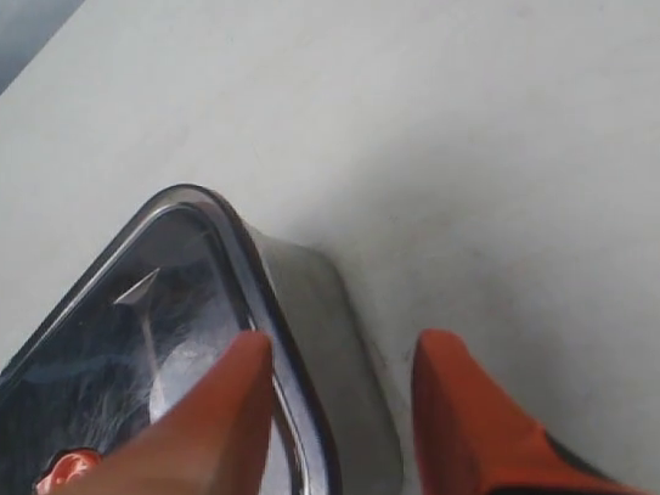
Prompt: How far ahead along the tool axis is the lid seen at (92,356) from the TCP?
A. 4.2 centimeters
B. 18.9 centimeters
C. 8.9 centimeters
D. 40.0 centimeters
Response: C.

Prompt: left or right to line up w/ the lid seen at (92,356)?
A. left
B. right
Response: A.

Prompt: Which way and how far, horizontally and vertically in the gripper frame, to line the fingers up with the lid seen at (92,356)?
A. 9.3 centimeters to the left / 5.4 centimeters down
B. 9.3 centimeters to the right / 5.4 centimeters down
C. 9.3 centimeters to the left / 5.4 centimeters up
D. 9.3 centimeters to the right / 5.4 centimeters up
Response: A.

